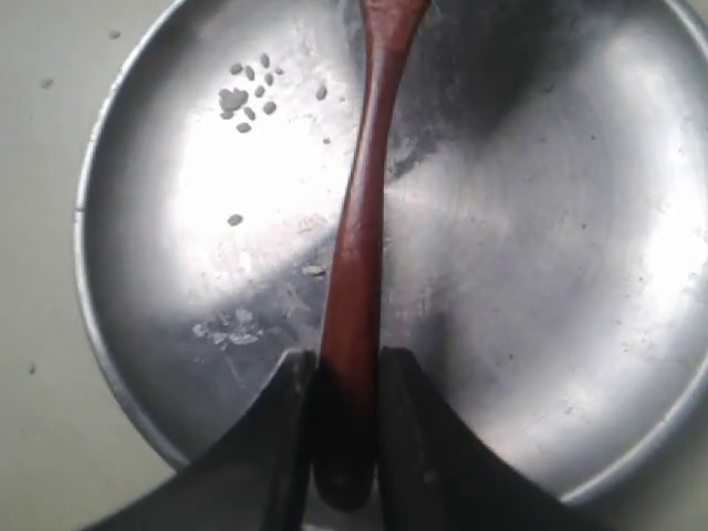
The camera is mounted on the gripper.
Note to self: check how much farther point (45, 229) is from the camera than point (249, 456).
12.9cm.
Depth of the dark reddish-brown wooden spoon at pixel (360, 245) from the viewer?
11.1cm.
please estimate depth for the flat round steel plate at pixel (531, 221)
16.1cm.
What's the distance to point (439, 102) from the camera position?
17.4cm.
Along the viewing direction, how far away is point (166, 323)?
17.3cm.
Can you tell how far point (190, 91) is from the camera?
19.3cm.
How far apart are point (166, 323) and point (439, 102) in real space, point to point?
11.2cm.
